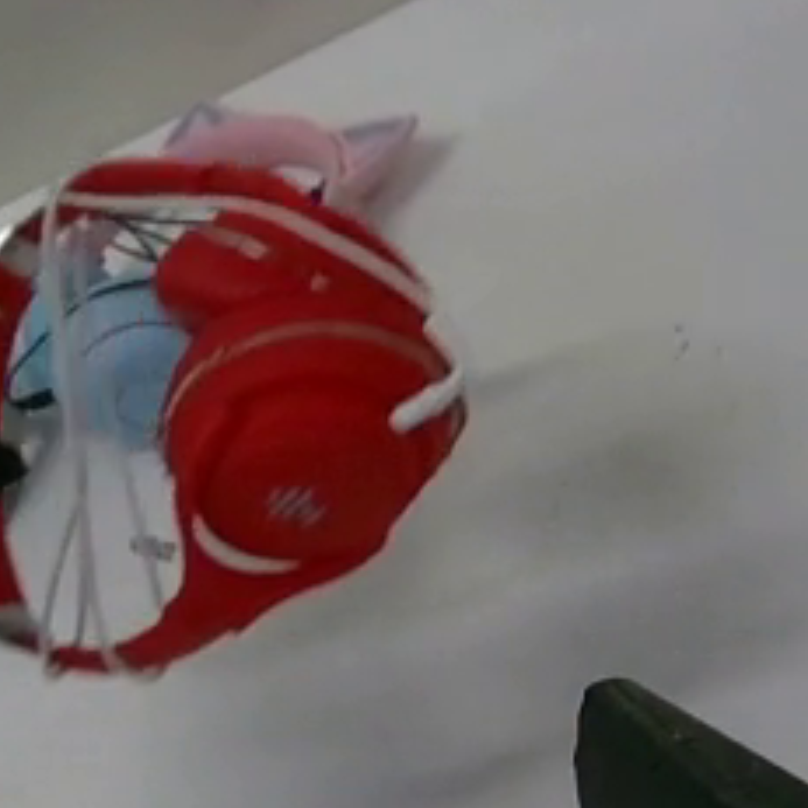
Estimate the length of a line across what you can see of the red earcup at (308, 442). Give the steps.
Physical span: about 7.4 cm
Edges: (290, 297), (324, 557)
Apparent span = sqrt((324 - 290)^2 + (557 - 297)^2) = 262 px
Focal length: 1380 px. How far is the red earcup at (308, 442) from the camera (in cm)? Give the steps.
Distance = focal length * physical span / apparent span = 1380 * 7.4 / 262 = 39.0 cm
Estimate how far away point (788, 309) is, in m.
0.519
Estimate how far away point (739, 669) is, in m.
0.462
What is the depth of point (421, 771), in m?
0.515
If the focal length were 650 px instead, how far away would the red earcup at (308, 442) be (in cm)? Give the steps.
Distance = focal length * physical span / apparent span = 650 * 7.4 / 262 = 18.4 cm
